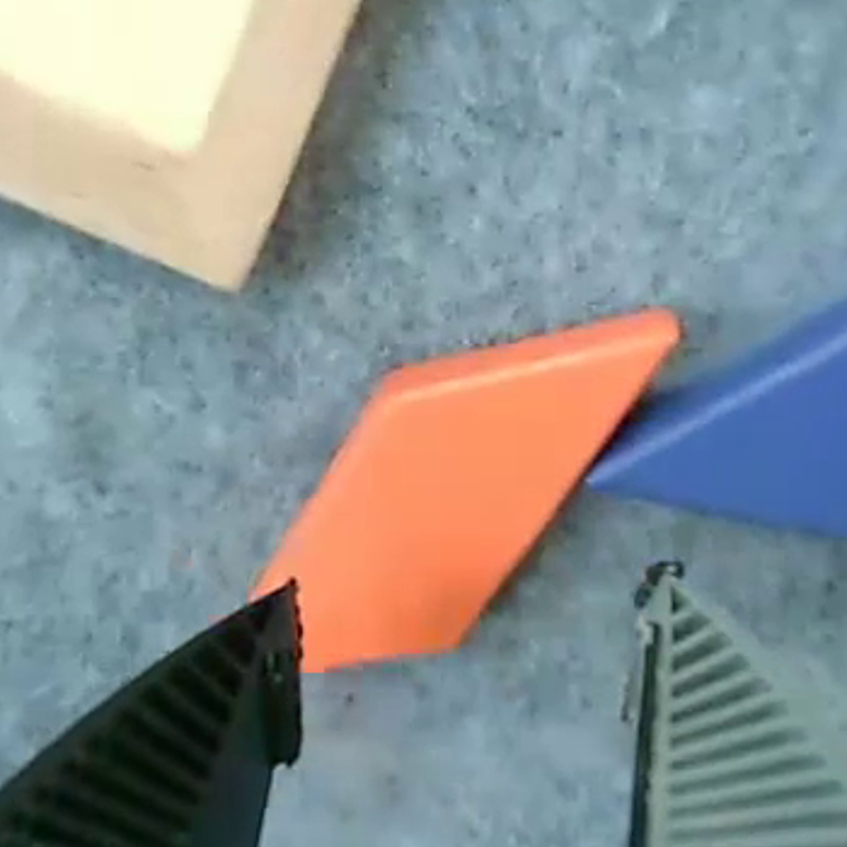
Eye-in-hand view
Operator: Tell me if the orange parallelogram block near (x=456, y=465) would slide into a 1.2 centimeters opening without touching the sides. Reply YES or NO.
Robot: NO
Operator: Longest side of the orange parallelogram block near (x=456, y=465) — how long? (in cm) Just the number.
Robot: 4.7
